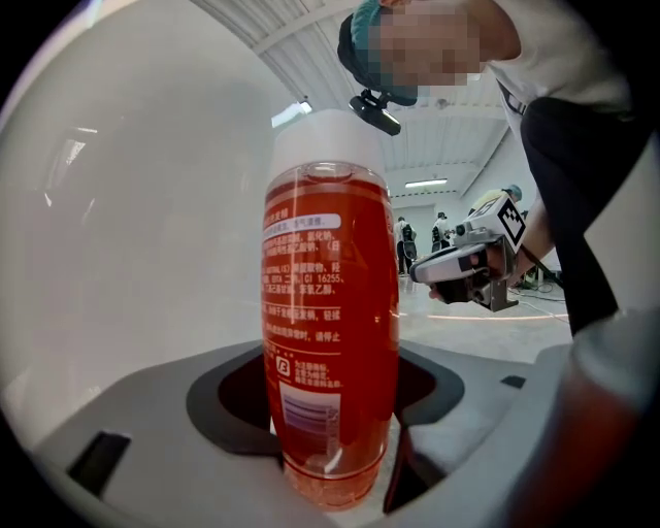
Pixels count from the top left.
depth at the spot at <399, 146> ... 9.4 ft
the spot at <424, 171> camera range ... 12.1 ft
range the spot at <409, 153> to the spot at <401, 161> ... 1.3 ft
Distance (the spot at <387, 159>, the spot at <403, 157>) ... 1.4 ft
line length the spot at <399, 146> to the spot at <424, 171> ... 4.6 ft
the spot at <401, 161> depth value ... 11.2 ft
depth at the spot at <387, 159> ... 11.2 ft
